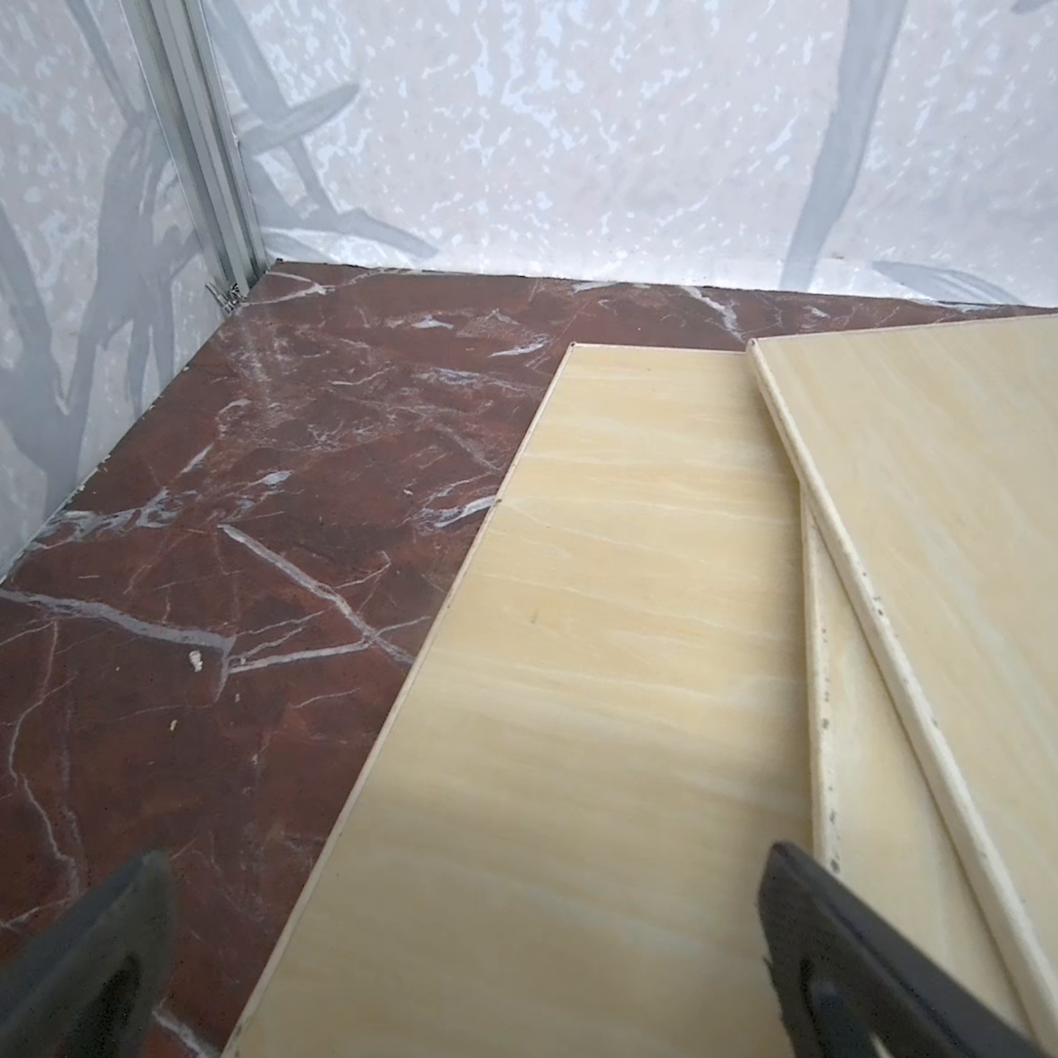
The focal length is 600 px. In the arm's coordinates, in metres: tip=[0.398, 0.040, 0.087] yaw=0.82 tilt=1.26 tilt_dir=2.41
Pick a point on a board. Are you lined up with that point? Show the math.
Board: pixel (526, 921)
Where the gripper would land if lowered straight down: (477, 971)
Offset right in the image ~ 0.012 m
Offset up in the image ~ 0.010 m
Image right, in the arm's axes = (cos(yaw), sin(yaw)) = (cos(0.82), sin(0.82)) = (0.682, 0.731)
Image up, in the arm's axes = (-sin(yaw), cos(yaw)) = (-0.731, 0.682)
Move = offset right * image right + offset up * image up = 0.012 * (0.682, 0.731) + 0.010 * (-0.731, 0.682) = (0.001, 0.016) m
Goal = tip + move = (0.398, 0.040) + (0.001, 0.016) = (0.399, 0.056) m
Distance to move = sqrt(0.001**2 + 0.016**2) = 0.016 m
Lined up (within 0.02 m)? 0.016 < 0.02, so yes
